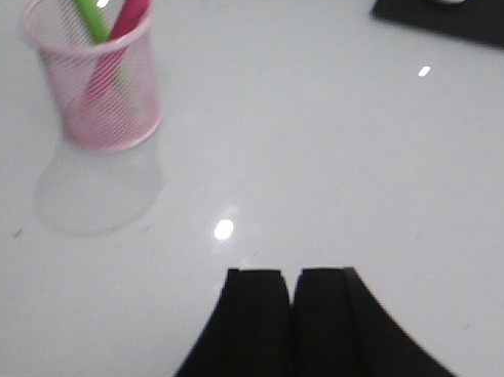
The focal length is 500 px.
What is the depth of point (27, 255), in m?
0.347
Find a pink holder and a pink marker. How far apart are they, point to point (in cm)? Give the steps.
Pink holder: at (103, 84), depth ~ 36.0 cm
Pink marker: at (137, 3), depth ~ 35.6 cm
Offset in the image plane ~ 6.1 cm
Depth offset = 36.0 - 35.6 = 0.4 cm
Distance = sqrt(offset in the image plane**2 + depth offset**2) = sqrt(6.1**2 + 0.4**2) = 6.1 cm
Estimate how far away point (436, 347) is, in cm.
31.8
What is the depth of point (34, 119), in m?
0.430
